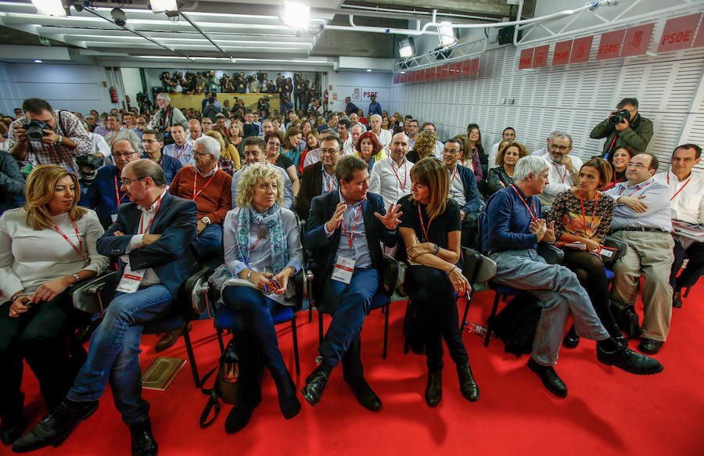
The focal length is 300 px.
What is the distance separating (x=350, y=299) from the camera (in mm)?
1865

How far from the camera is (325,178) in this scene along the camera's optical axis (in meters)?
3.25

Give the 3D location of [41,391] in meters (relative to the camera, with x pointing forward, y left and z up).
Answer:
(1.78, 1.82, -0.96)

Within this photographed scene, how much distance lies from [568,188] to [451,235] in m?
2.39

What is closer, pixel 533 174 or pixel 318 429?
pixel 318 429

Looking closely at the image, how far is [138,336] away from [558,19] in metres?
7.08

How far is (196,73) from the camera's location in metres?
13.2

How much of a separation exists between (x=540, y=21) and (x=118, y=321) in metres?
6.79

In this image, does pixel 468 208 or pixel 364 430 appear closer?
pixel 364 430

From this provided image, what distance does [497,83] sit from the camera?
661 cm

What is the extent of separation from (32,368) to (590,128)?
22.1 ft

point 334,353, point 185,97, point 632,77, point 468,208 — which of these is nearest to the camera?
point 334,353

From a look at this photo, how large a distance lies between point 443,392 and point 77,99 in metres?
16.7

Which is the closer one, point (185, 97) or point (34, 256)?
point (34, 256)

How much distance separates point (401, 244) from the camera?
2.21 m

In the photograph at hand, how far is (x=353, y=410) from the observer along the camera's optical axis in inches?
74.2

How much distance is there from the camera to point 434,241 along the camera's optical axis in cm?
213

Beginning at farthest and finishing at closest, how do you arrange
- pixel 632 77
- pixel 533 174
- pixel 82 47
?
pixel 82 47
pixel 632 77
pixel 533 174

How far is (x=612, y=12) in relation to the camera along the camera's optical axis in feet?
14.0

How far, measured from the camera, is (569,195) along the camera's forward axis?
2.56 meters

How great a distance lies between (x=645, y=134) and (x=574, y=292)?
10.7 ft

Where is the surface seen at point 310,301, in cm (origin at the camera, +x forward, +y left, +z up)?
(206, 28, -50)

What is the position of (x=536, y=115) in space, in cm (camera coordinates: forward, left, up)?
(568, -346, 211)
